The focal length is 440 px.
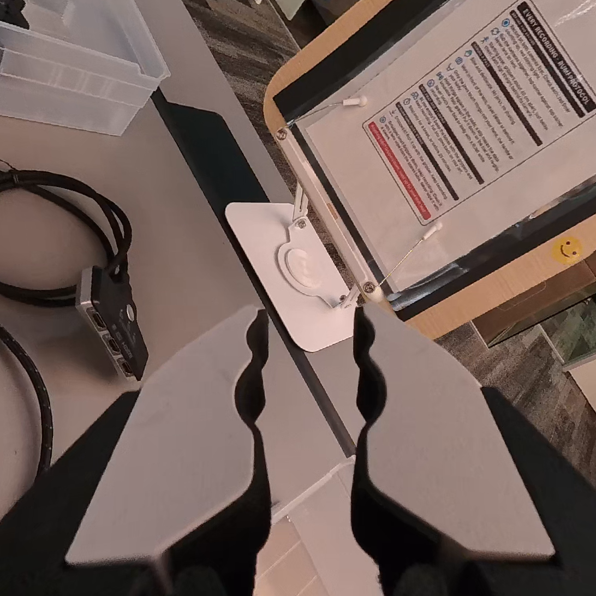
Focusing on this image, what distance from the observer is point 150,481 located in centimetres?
7.3

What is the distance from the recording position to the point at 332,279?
656 millimetres

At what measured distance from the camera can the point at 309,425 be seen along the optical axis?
1.592 ft

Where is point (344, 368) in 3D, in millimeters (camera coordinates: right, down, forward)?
(64, 98, 576)

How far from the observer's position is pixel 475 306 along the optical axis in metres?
0.424

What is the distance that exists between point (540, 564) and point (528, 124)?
43.9cm

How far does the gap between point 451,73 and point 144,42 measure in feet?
1.038

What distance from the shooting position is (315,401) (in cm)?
51.2

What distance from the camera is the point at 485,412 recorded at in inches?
3.32

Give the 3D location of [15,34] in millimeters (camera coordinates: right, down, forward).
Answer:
(-221, -204, 381)

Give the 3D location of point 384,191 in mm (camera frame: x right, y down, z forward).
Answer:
(91, -104, 458)

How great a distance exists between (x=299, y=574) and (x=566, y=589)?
393mm

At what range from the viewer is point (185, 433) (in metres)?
0.082

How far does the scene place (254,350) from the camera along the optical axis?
0.350 ft

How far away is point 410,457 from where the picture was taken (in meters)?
0.075
